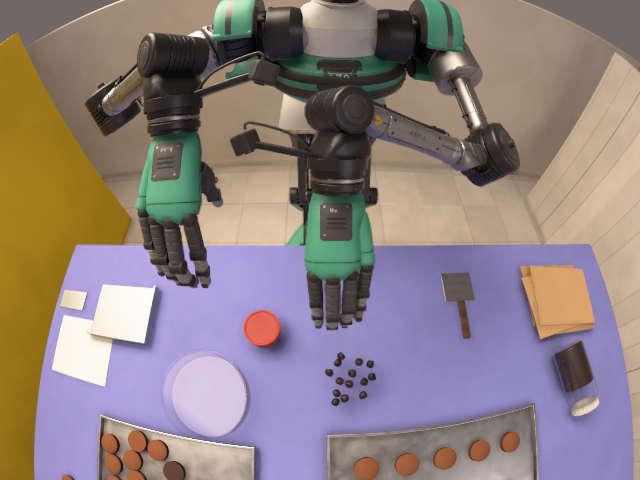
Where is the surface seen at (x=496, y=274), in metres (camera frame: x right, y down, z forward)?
(0.565, 0.110, 0.843)

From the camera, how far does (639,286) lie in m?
0.886

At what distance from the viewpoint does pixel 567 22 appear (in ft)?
3.182

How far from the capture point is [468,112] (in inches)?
18.65

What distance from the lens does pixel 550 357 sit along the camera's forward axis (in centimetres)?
68.7

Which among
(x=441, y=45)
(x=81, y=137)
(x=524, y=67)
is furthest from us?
(x=81, y=137)

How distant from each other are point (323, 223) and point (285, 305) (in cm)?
53.7

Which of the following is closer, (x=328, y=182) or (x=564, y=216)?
(x=328, y=182)

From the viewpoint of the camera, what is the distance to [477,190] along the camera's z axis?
2004 millimetres

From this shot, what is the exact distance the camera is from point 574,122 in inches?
61.53

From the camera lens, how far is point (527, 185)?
205.4cm

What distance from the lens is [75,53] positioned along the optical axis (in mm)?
1146

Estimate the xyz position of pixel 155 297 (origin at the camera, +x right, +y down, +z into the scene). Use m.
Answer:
(-0.489, 0.171, 0.791)

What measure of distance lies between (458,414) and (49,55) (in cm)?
268.7

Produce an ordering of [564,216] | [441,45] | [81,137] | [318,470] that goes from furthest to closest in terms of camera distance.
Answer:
[81,137]
[564,216]
[318,470]
[441,45]

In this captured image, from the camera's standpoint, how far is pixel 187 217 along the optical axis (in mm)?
273

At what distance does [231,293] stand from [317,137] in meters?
0.623

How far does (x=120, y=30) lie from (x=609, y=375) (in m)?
2.719

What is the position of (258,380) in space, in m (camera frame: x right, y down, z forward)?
(-0.156, 0.356, 0.694)

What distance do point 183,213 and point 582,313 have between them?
115.1cm

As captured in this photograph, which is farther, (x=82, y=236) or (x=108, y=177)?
(x=108, y=177)

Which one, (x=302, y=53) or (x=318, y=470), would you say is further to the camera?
(x=318, y=470)

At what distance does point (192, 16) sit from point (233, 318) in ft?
4.811
